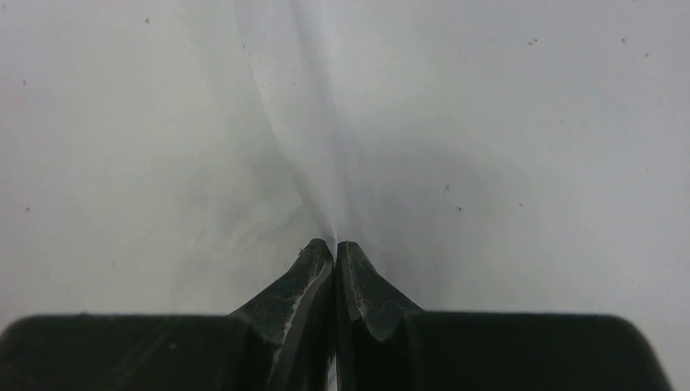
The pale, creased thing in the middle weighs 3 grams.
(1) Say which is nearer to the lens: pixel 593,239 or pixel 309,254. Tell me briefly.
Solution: It's pixel 309,254.
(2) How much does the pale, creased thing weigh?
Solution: It weighs 3 grams.
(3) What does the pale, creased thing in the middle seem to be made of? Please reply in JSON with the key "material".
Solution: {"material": "thin, flexible sheet material, such as cloth or paper"}
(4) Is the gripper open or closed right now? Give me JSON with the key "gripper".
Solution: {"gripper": "closed"}
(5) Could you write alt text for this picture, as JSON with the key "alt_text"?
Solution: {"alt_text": "Two black gripper fingertips meet at a crease in a thin white sheet, against a pale background with small dark specks."}
